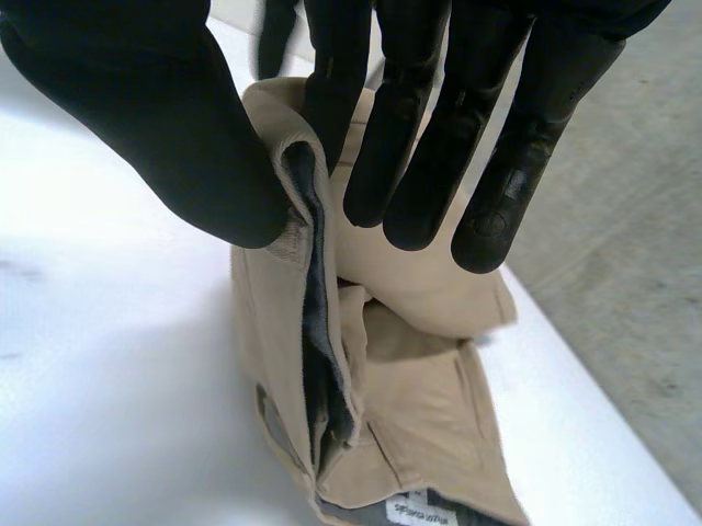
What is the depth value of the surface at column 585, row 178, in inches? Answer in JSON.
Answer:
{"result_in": 25.8}
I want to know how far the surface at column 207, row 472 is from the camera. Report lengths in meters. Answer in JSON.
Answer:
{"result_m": 0.223}
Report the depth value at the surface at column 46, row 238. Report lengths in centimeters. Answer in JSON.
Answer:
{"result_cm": 26.6}
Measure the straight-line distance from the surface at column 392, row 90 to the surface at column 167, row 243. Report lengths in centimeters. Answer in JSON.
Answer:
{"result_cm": 23.2}
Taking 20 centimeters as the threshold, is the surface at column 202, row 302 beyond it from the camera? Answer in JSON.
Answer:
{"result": true}
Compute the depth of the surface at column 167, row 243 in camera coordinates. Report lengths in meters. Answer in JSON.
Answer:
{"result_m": 0.311}
